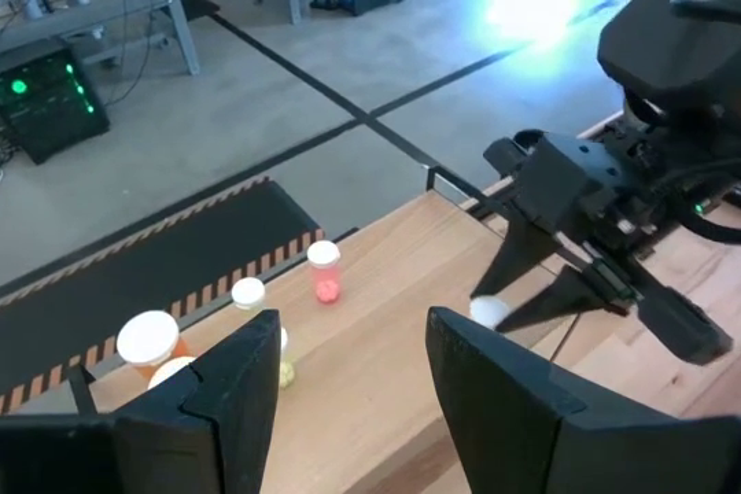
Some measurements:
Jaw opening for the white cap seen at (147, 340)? approximately 5 cm
